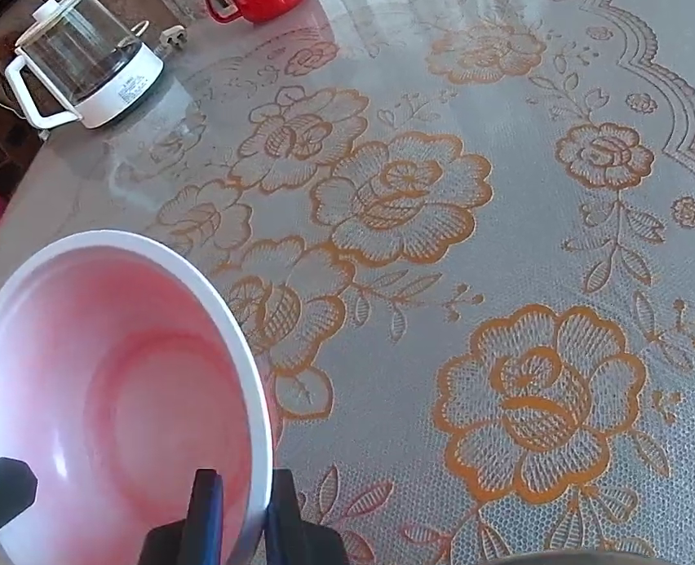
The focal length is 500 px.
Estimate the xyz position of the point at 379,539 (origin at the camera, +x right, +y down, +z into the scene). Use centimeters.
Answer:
(1.7, 10.2, 18.5)

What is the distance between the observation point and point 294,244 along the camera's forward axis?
0.304m

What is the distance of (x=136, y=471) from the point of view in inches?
6.02

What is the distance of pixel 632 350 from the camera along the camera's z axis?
0.190 metres

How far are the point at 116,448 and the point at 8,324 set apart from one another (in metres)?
0.059

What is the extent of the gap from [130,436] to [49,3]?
22.43 inches

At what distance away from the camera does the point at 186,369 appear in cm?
15.4

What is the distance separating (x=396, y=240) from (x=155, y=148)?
12.12 inches

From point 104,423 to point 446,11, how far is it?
0.423 metres

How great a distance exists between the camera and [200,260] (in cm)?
33.2

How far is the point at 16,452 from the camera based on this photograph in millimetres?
135

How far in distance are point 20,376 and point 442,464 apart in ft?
0.538

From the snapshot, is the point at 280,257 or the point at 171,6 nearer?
the point at 280,257

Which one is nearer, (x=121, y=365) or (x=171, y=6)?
(x=121, y=365)

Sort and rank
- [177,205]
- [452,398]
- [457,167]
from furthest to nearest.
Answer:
[177,205], [457,167], [452,398]

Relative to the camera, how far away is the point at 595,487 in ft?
0.543

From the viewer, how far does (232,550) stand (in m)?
0.103

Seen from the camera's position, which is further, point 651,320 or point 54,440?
point 651,320

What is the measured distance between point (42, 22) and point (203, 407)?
54.1 centimetres

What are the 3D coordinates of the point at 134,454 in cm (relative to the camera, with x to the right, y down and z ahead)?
(-7.3, 5.9, 15.5)

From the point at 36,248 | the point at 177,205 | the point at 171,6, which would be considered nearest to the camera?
the point at 177,205

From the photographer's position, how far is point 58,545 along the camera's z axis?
4.97 inches

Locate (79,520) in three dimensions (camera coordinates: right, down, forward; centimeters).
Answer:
(-8.7, 7.9, 13.6)
